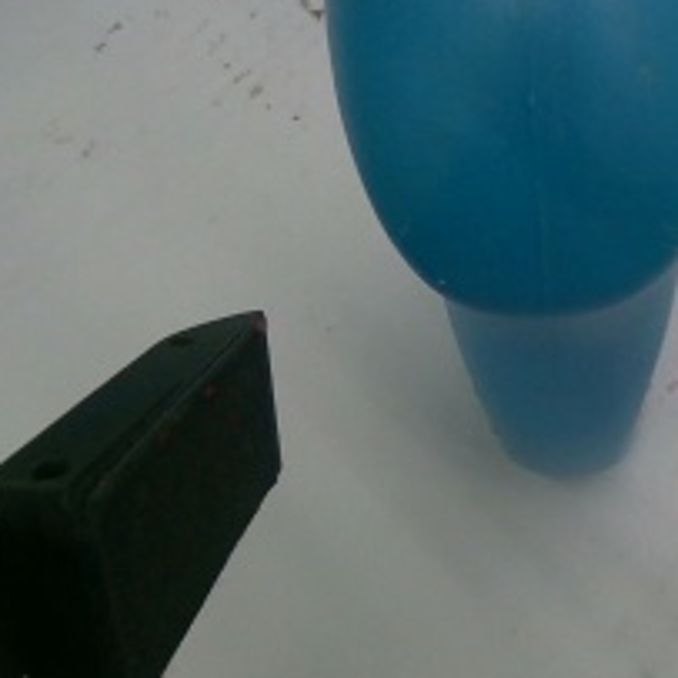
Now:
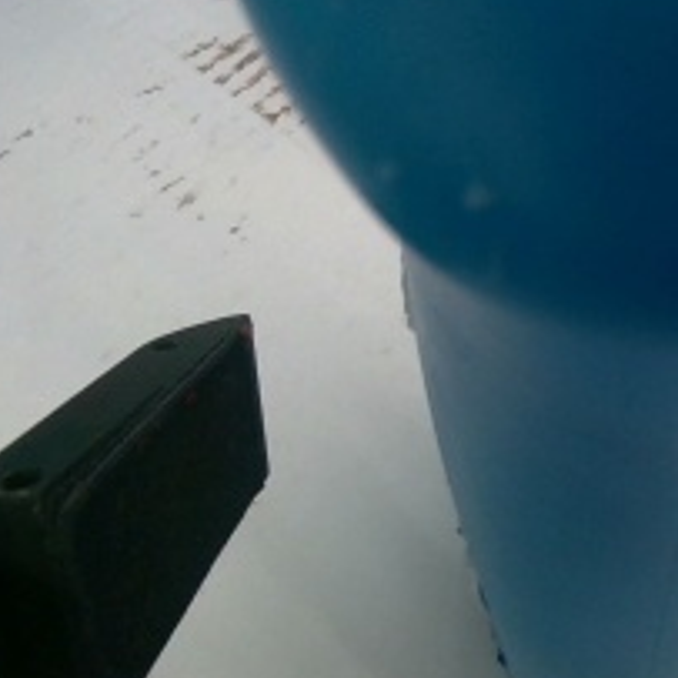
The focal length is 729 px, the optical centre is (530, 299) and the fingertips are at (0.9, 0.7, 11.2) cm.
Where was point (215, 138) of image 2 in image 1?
[272, 33]
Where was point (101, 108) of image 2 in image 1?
[175, 2]
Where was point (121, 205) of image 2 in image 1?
[204, 94]
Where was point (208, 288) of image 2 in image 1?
[281, 169]
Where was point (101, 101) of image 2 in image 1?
out of view
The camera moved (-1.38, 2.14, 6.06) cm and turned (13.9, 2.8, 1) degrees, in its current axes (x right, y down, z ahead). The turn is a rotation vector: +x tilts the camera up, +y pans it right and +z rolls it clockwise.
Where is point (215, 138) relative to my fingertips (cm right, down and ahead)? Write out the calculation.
In image 1: (272, 33)
Lens distortion: small
With the camera's turn undone = (272, 33) rotated by (-13.9, -2.8, -1) degrees = (244, 222)
Parallax in y = 222 - 138 = 84 px
Pixels from centre = 222 - 299 = -77 px
Depth = (focal length × move down - pixels from centre × move ahead) / parallax = (729 × 2.14 - (-77) × 6.06) / 84 = (1560.06 - (-466.62)) / 84 = 2026.68 / 84 = 24.1 cm
Right of the camera = (x - centre x) × depth / focal length = (215 - 530) × 24.1 / 729 = -10.4 cm
Down from the camera = (y - centre y) × depth / focal length = (138 - 299) × 24.1 / 729 = -5.3 cm
Offset = (right, down, depth) - fingertips = (-10.4, -5.3, 24.1) - (0.9, 0.7, 11.2) = (-11.3, -6.0, 12.9) cm
Is that point where the fingertips would close? no
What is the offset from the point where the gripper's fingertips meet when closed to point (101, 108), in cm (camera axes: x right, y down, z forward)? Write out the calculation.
In image 1: (175, 2)
Lens distortion: small
With the camera's turn undone = (175, 2) rotated by (-13.9, -2.8, -1) degrees = (151, 195)
Parallax in y = 195 - 108 = 87 px
Pixels from centre = 195 - 299 = -104 px
Depth = (focal length × move down - pixels from centre × move ahead) / parallax = (729 × 2.14 - (-104) × 6.06) / 87 = (1560.06 - (-630.24)) / 87 = 2190.3 / 87 = 25.2 cm
Right of the camera ≈ -15.0 cm
Down from the camera ≈ -6.7 cm
Offset = (right, down, depth) - fingertips = (-15.0, -6.7, 25.2) - (0.9, 0.7, 11.2) = (-15.9, -7.4, 14.0) cm
Is that point where the fingertips would close? no
